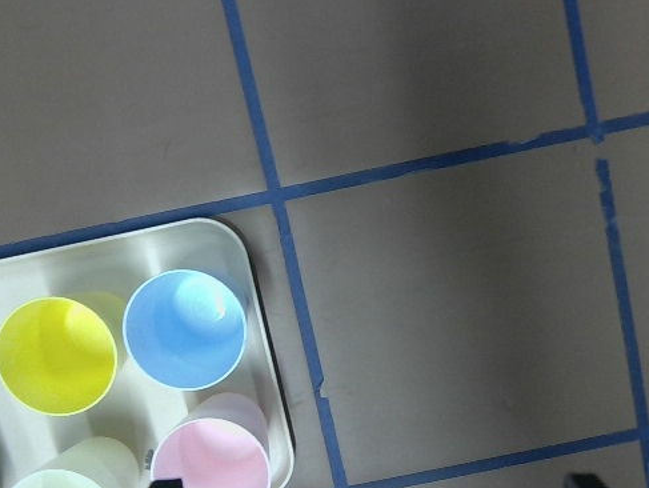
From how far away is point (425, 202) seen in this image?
46.4 cm

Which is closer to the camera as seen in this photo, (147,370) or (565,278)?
(147,370)

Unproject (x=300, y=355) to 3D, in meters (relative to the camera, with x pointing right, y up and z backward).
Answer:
(-0.018, -0.086, -0.472)

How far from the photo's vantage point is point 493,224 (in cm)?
46.6

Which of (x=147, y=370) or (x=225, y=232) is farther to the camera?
(x=225, y=232)

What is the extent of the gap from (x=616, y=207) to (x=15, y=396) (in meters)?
0.44

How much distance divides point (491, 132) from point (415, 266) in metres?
0.11

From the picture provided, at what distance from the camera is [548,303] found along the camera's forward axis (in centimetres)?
47.1

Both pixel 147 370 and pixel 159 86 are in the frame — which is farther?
pixel 159 86

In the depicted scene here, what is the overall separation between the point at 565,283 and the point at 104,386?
339mm

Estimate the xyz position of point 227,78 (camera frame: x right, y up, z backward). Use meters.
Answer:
(-0.071, 0.121, -0.455)

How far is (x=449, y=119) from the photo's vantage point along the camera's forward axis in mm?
459

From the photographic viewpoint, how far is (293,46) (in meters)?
0.45

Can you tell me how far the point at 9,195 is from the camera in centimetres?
45.9

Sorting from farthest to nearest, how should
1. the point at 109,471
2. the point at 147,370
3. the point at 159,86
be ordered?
the point at 159,86 > the point at 109,471 > the point at 147,370

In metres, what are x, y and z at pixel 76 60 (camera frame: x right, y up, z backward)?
(-0.180, 0.133, -0.453)

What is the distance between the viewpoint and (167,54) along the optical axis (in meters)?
0.45

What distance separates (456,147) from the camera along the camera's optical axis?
46.1 cm

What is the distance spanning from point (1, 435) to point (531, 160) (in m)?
0.45

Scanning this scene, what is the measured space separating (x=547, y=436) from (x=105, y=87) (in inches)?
16.82

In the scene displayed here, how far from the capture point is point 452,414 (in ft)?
1.57

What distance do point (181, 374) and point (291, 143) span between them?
183 mm

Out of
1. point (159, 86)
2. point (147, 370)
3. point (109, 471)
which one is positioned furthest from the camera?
point (159, 86)
